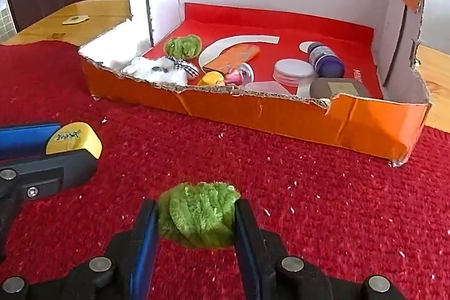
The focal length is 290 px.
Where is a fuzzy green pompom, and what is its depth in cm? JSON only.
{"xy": [197, 222], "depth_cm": 9.9}
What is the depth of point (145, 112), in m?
0.24
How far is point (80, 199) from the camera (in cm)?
17.7
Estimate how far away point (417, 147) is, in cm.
18.6
